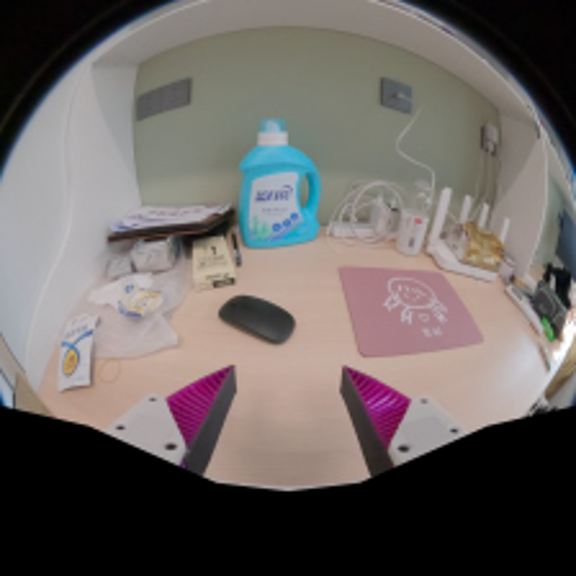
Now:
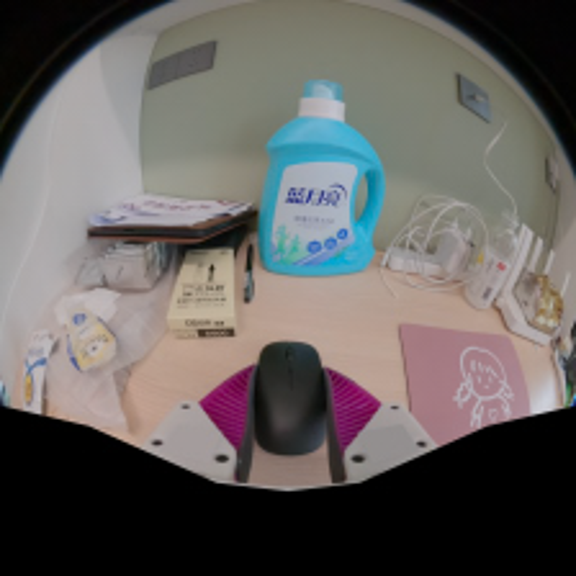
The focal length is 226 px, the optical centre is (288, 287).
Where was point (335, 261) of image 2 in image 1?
[292, 234]
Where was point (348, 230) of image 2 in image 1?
[297, 213]
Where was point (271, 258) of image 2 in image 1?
[250, 238]
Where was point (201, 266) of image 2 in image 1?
[206, 247]
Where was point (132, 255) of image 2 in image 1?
[156, 246]
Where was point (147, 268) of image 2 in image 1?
[169, 254]
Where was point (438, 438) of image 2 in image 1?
[374, 326]
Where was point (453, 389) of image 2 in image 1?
[382, 300]
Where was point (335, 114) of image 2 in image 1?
[281, 141]
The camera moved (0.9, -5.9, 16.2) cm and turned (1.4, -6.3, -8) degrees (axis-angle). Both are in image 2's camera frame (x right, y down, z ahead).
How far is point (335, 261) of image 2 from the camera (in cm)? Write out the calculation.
In image 1: (292, 234)
Lens distortion: small
Corrected for the turn = (292, 234) rotated by (-1.4, 6.3, 8) degrees = (324, 242)
Shift in y = 242 − 261 = -19 px
Pixels from centre = 242 − 287 = -45 px
Depth = (focal length × move down − pixels from centre × move ahead) / shift = (226 × (-5.9) − (-45) × 16.2) / (-19) = (-1333.4 − (-729)) / (-19) = -604.4 / (-19) = 31.8 cm
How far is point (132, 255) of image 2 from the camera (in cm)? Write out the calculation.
In image 1: (156, 246)
Lens distortion: too large to triangulate
Depth ≈ 24.3 cm
